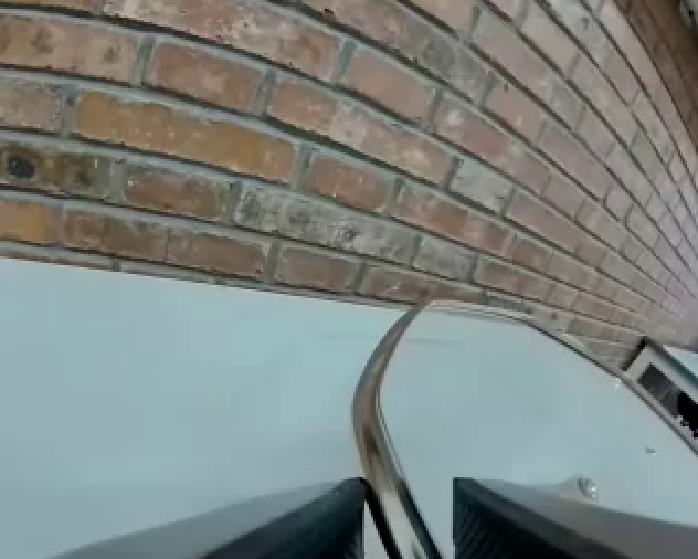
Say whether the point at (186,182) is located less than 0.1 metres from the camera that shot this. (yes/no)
No.
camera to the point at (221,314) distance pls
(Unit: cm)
25.8 centimetres.
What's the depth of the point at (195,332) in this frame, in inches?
9.0 inches.
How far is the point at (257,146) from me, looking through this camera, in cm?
34.6 centimetres.
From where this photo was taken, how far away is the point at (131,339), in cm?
20.1 centimetres.
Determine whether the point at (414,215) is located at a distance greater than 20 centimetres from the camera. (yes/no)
Yes.
